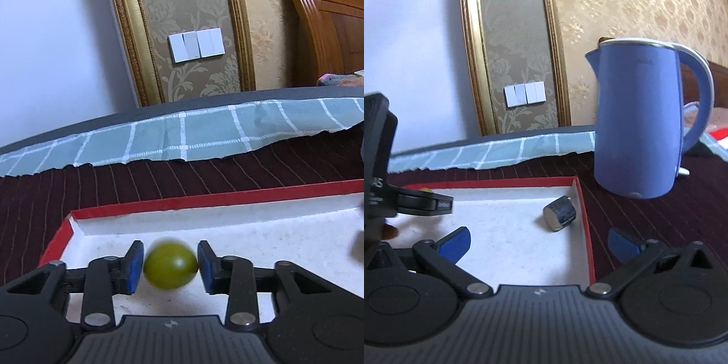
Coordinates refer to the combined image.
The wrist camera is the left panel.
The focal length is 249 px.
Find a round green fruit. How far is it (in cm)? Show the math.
Pixel: (171, 266)
Edge pixels: (162, 239), (176, 289)
Size in pixels = sqrt((176 - 162)**2 + (289 - 239)**2) = 52 px
Real size ~ 2.9 cm
Distance = focal length * real size / size in pixels = 249 * 2.9 / 52 = 13.9 cm
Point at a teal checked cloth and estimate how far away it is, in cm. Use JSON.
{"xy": [173, 133], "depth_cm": 40.0}
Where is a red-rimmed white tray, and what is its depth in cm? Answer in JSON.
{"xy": [239, 195], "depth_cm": 20.7}
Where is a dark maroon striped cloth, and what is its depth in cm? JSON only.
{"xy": [7, 218], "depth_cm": 29.8}
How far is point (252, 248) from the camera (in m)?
0.197
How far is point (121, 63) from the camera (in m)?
0.723
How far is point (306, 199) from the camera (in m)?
0.202
